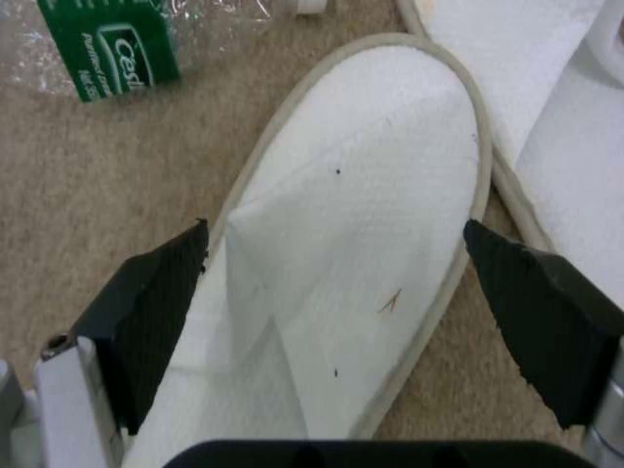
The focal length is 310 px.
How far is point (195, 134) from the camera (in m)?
0.176
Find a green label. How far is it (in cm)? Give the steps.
Pixel: (114, 44)
Edge pixels: (59, 52), (165, 24)
Apparent size = sqrt((165 - 59)**2 + (52 - 24)**2) = 110 px
Physical size ~ 5.2 cm
Depth = focal length * physical size / apparent size = 310 * 5.2 / 110 = 14.7 cm
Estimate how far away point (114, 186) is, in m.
0.172
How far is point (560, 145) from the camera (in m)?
0.153
